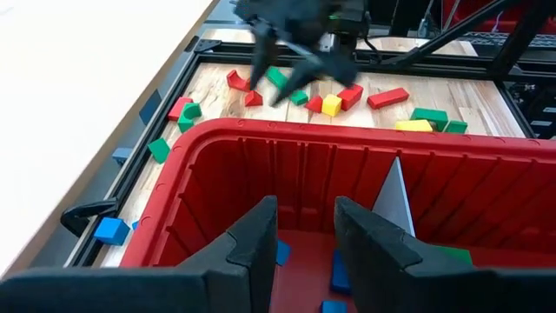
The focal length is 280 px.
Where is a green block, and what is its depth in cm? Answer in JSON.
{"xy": [435, 116], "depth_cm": 54.9}
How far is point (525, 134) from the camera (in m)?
0.553
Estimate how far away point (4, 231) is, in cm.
39.2
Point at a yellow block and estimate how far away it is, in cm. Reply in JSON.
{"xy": [333, 100], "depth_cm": 58.0}
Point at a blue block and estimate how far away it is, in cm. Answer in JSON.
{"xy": [113, 229], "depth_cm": 40.2}
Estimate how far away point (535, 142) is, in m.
0.273
